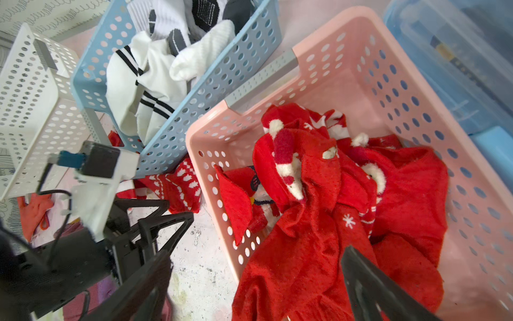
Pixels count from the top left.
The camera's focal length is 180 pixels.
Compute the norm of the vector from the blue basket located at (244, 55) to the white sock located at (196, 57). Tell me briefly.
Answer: Approximately 2 inches.
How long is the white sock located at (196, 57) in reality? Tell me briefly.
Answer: 4 inches end to end.
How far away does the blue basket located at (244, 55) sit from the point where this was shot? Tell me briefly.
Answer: The camera is 8 inches from the blue basket located at (244, 55).
